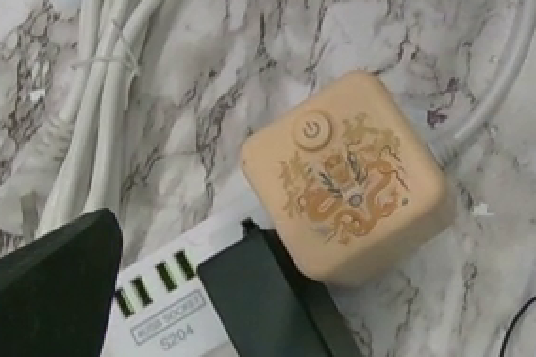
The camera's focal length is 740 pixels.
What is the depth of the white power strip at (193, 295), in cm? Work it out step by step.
True size ≈ 4.8 cm
Edge pixels: (164, 246), (222, 343)
Size in the image = √((222 − 164)² + (343 − 246)²) = 113 px
Distance from the camera = focal length × true size ÷ size in the image = 740 × 4.8 ÷ 113 = 31.4 cm
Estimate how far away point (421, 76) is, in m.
0.340
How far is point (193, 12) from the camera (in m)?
0.361
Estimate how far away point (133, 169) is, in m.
0.353
